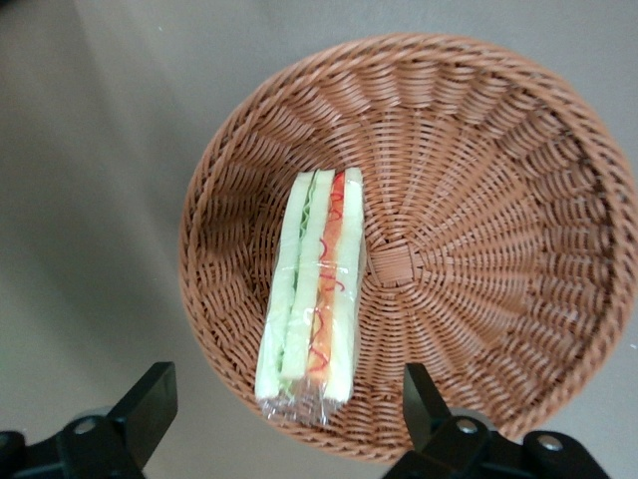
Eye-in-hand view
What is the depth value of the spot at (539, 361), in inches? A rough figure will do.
11 inches
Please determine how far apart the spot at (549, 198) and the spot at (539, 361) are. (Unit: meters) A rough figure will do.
0.12 meters
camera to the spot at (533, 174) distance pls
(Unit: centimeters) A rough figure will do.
26 centimeters
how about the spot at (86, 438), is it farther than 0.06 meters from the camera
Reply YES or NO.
YES
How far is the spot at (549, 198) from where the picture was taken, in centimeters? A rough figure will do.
26 centimeters
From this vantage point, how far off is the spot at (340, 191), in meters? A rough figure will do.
0.25 meters
